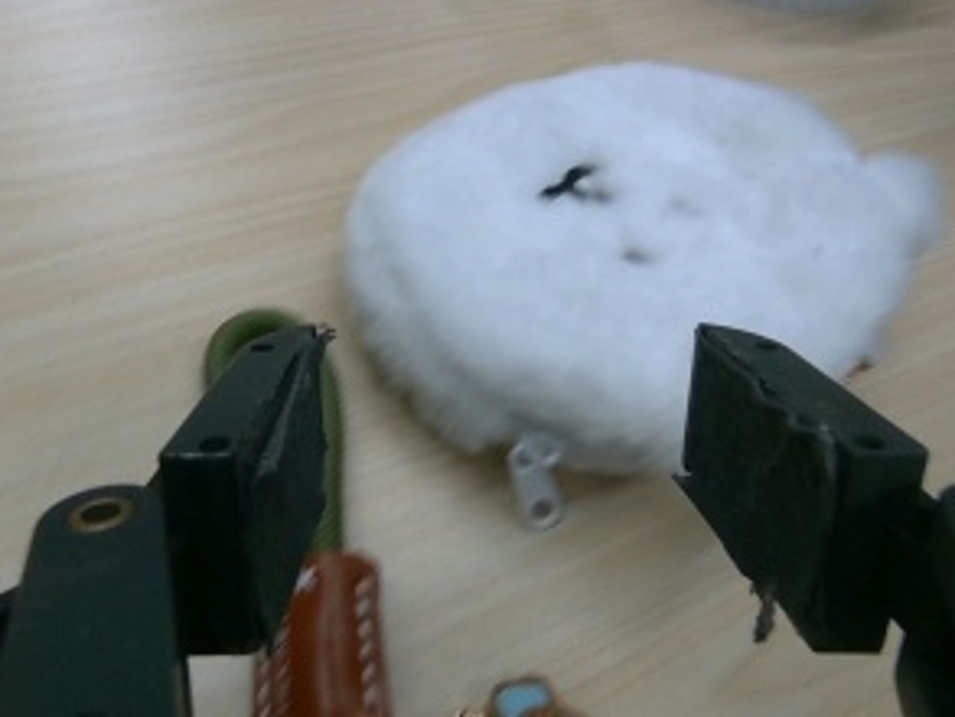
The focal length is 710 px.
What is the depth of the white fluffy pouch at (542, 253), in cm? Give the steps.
Real span ≈ 13.3 cm
Edges: (347, 221), (890, 312)
Apparent span = √((890 - 347)² + (312 - 221)²) = 551 px
Depth = focal length × real span / apparent span = 710 × 13.3 / 551 = 17.1 cm
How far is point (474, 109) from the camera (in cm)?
20.2
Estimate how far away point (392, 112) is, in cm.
23.8
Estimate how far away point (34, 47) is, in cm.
23.1
